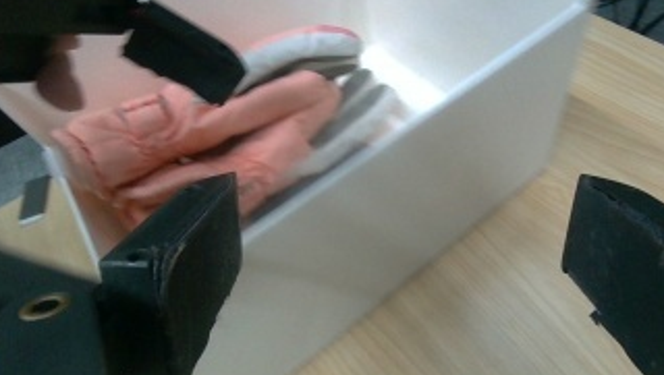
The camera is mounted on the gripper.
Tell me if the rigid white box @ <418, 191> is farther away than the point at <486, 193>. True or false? false
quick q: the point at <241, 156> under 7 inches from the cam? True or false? false
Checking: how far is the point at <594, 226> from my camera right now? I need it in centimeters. 8.4 centimeters
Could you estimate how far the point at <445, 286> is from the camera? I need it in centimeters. 29.3 centimeters
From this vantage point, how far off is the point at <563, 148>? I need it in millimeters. 337 millimeters
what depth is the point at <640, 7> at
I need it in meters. 1.269 meters
